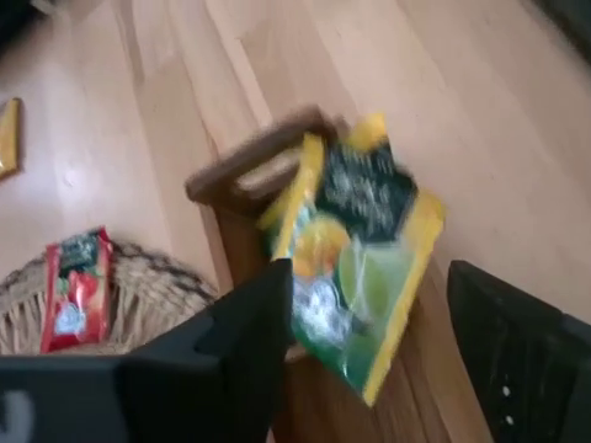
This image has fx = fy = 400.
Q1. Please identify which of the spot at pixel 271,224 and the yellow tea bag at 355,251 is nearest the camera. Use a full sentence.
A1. Looking at the spot at pixel 271,224 and the yellow tea bag at 355,251, the camera sits closer to the yellow tea bag at 355,251.

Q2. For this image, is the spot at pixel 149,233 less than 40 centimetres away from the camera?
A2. Yes.

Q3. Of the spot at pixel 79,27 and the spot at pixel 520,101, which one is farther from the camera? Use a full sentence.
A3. Of the spot at pixel 520,101 and the spot at pixel 79,27, the one farther from the camera is the spot at pixel 79,27.

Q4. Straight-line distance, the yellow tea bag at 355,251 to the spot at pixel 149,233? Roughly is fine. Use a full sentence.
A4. The estimated distance from the spot at pixel 149,233 to the yellow tea bag at 355,251 is 18 centimetres.

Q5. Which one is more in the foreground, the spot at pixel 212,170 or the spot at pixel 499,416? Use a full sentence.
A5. From the camera's viewpoint, the closer of the spot at pixel 212,170 and the spot at pixel 499,416 is the spot at pixel 499,416.

